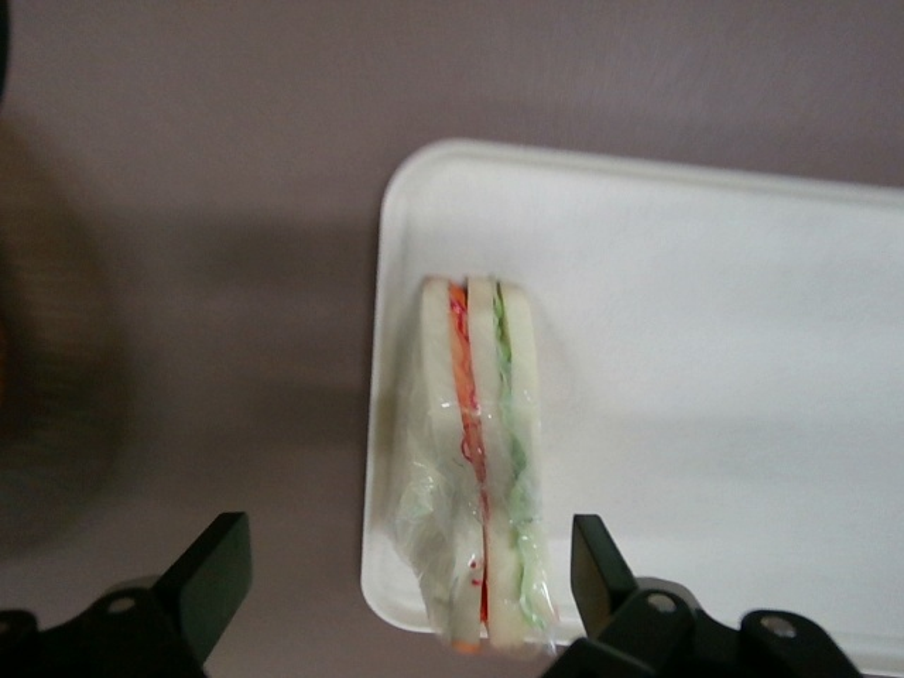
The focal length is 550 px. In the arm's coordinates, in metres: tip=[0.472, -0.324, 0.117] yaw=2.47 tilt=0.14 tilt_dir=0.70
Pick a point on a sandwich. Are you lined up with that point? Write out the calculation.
Sandwich: pixel (480, 452)
Spot straight below the gripper: (428, 430)
Error right in the image ≈ 0.021 m
Error up in the image ≈ -0.007 m
Image right, in the arm's axes = (cos(yaw), sin(yaw)) = (cos(2.47), sin(2.47)) = (-0.783, 0.622)
Image up, in the arm's axes = (-sin(yaw), cos(yaw)) = (-0.622, -0.783)
Move = error right × image right + error up × image up = 0.021 × (-0.783, 0.622) + (-0.007) × (-0.622, -0.783) = (-0.012, 0.019) m
Target = tip + move = (0.472, -0.324) + (-0.012, 0.019) = (0.460, -0.305) m
Distance to move = √((-0.012)² + 0.019²) = 0.022 m
Lined up (within 0.02 m)? 0.022 ≥ 0.02, so no
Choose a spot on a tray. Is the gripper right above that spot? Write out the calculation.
Tray: pixel (705, 355)
Spot straight below the gripper: (428, 430)
Error right in the image ≈ 0.132 m
Error up in the image ≈ 0.013 m
Image right, in the arm's axes = (cos(yaw), sin(yaw)) = (cos(2.47), sin(2.47)) = (-0.783, 0.622)
Image up, in the arm's axes = (-sin(yaw), cos(yaw)) = (-0.622, -0.783)
Move = error right × image right + error up × image up = 0.132 × (-0.783, 0.622) + 0.013 × (-0.622, -0.783) = (-0.111, 0.072) m
Target = tip + move = (0.472, -0.324) + (-0.111, 0.072) = (0.361, -0.252) m
Distance to move = √((-0.111)² + 0.072²) = 0.132 m
Lined up (within 0.02 m)? 0.132 ≥ 0.02, so no
